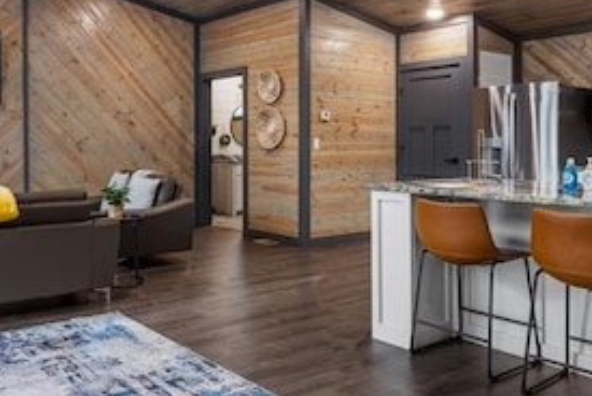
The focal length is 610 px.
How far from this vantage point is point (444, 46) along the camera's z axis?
24.5 ft

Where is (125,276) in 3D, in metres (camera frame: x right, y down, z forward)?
(-1.53, 0.69, 5.31)

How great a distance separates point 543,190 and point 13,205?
3.22m

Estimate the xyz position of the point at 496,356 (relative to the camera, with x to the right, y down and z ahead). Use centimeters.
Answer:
(110, 88, 370)

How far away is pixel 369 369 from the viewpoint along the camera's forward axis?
3.36 m

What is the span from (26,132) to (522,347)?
5653 mm

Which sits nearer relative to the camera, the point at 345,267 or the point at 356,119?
the point at 345,267

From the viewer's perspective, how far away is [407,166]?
312 inches

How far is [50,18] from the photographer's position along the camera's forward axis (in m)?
6.90

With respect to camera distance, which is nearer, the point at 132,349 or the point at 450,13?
the point at 132,349

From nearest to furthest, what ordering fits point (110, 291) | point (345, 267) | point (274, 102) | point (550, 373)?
1. point (550, 373)
2. point (110, 291)
3. point (345, 267)
4. point (274, 102)

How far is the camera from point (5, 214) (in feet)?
12.6

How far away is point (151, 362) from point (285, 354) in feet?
2.46

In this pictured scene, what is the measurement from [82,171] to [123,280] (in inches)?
104

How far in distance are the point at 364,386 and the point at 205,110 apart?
19.3ft

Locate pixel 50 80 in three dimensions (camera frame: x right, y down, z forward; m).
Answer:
(-2.98, -1.42, 6.94)

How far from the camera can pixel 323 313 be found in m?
4.38

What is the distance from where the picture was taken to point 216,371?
3202mm

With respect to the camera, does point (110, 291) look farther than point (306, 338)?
Yes

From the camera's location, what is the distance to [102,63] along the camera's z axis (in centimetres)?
735

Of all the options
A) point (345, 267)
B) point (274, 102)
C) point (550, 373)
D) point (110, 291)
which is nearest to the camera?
point (550, 373)

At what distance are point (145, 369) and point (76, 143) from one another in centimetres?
473

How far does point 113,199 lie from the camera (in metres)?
4.89
